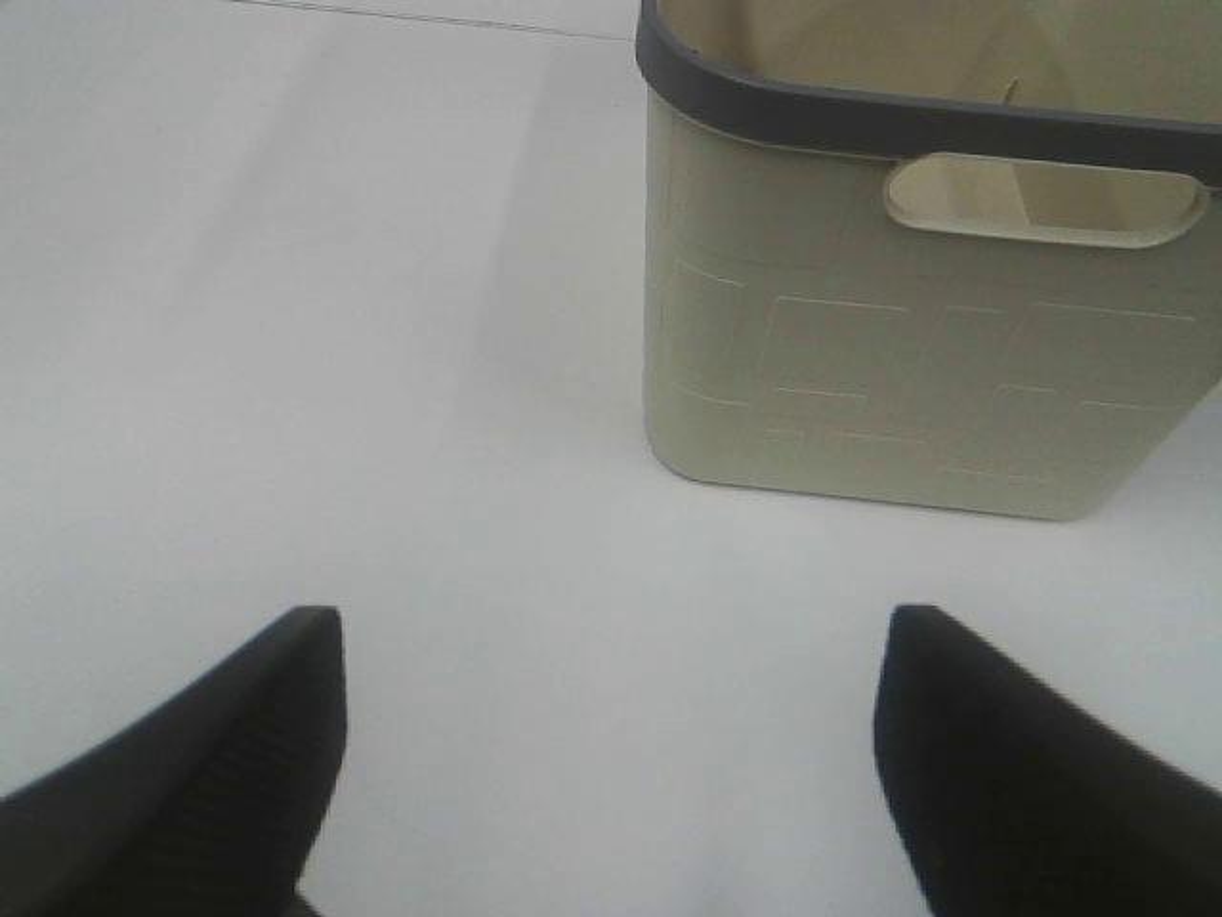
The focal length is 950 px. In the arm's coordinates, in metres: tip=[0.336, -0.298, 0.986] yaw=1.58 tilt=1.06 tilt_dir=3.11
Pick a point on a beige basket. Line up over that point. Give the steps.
Beige basket: at (917, 383)
Where the gripper would land: below the image
Offset right in the image ~ 0.128 m
Offset up in the image ~ 0.183 m
Image right, in the arm's axes = (cos(yaw), sin(yaw)) = (cos(1.58), sin(1.58)) = (-0.009, 1.000)
Image up, in the arm's axes = (-sin(yaw), cos(yaw)) = (-1.000, -0.009)
Move = offset right * image right + offset up * image up = 0.128 * (-0.009, 1.000) + 0.183 * (-1.000, -0.009) = (-0.184, 0.126) m
Goal = tip + move = (0.336, -0.298) + (-0.184, 0.126) = (0.152, -0.172) m
Distance to move = sqrt((-0.184)**2 + 0.126**2) = 0.223 m
Lined up to begin with (within 0.02 m)? 0.223 >= 0.02, so no
